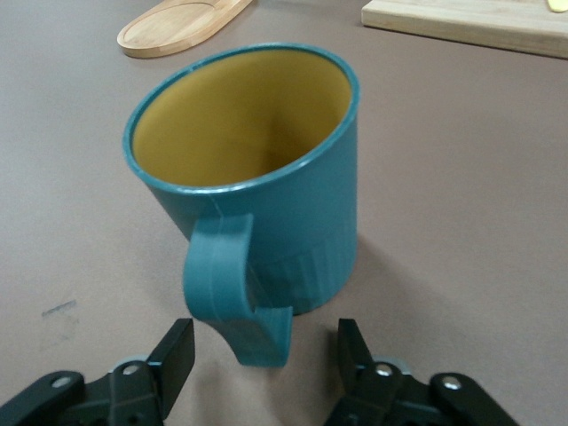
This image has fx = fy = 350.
Input: If I want the fingers aimed exactly at the cup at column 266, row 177, how do I shift them without going forward?
[1] right 0.2 inches; down 3.1 inches [2] right 0.2 inches; up 3.1 inches
Output: [2] right 0.2 inches; up 3.1 inches
